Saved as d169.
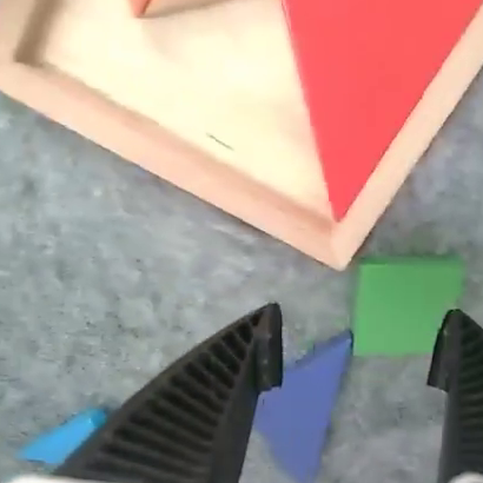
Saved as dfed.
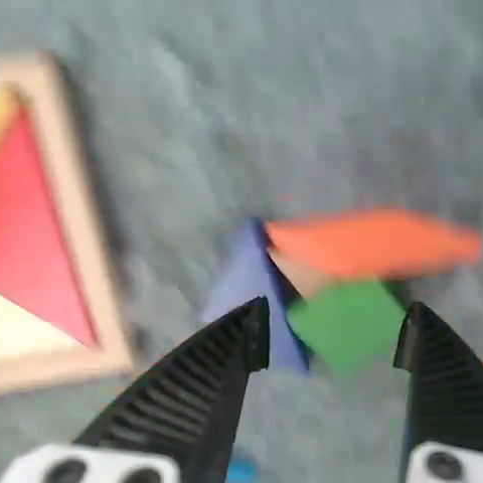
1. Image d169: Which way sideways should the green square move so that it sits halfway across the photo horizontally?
left
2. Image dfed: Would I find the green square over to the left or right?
right
